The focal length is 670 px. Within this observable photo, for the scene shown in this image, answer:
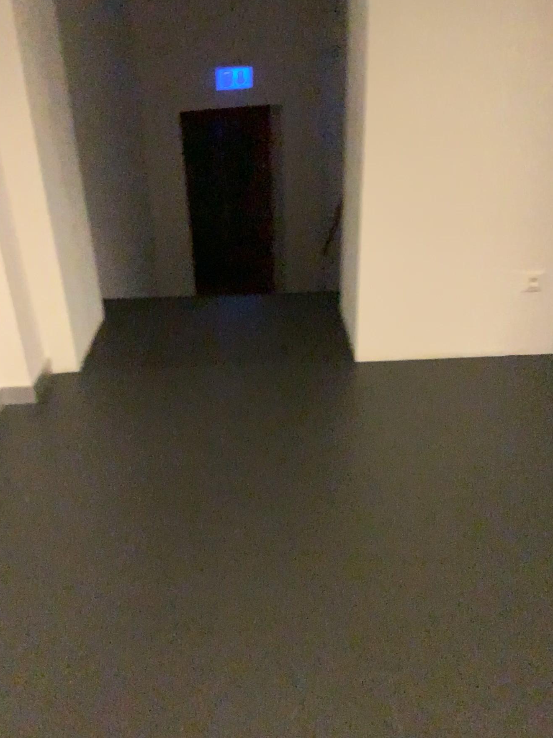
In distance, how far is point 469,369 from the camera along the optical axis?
287 centimetres

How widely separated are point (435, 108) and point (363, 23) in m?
0.40

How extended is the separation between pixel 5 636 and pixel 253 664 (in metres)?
0.63

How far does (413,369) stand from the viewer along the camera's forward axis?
288 centimetres

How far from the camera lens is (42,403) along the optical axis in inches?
105

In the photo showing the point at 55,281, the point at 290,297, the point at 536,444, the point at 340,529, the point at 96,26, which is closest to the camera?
the point at 340,529

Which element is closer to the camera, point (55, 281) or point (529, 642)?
point (529, 642)

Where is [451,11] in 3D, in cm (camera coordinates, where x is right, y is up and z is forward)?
(61, 125, 234)

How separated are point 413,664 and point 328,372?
145 centimetres

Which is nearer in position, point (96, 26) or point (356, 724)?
point (356, 724)

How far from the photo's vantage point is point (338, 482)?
2.21 metres

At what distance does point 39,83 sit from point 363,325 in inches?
62.8

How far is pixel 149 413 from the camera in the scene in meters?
2.61

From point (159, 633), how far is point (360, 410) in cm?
121

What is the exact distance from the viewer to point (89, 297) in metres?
3.25

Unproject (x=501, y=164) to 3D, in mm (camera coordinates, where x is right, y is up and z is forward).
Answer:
(866, 785, 2594)

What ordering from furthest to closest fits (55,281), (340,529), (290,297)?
(290,297), (55,281), (340,529)

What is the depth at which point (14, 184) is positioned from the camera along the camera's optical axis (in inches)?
98.3

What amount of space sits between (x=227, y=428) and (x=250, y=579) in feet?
2.50

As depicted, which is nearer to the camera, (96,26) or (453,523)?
(453,523)

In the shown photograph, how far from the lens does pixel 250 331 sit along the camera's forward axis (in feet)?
10.7

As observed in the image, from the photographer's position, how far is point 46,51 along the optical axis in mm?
2573

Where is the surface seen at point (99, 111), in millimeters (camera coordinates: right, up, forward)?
(-1123, 1629, 4228)
